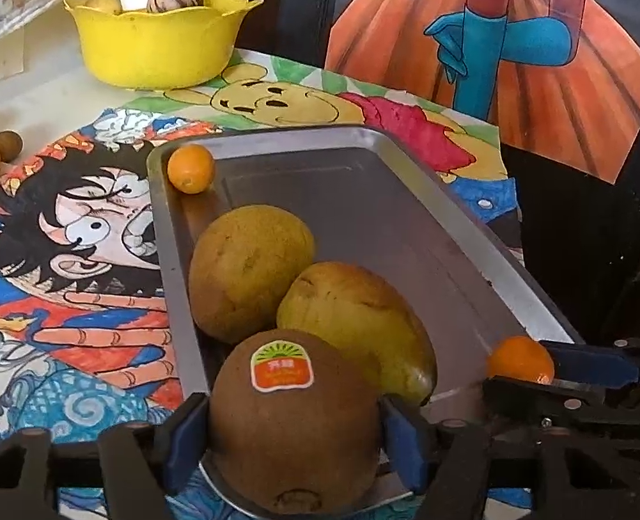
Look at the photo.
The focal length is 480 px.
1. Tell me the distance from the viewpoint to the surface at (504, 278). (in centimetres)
About 27.6 centimetres.
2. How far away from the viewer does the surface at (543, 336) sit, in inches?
About 9.6 inches.
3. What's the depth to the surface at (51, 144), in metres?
About 0.346 metres.
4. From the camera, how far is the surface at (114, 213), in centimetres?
About 28.7 centimetres.
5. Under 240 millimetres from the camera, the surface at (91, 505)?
Yep.
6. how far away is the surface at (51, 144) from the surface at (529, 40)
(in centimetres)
About 74.0 centimetres.
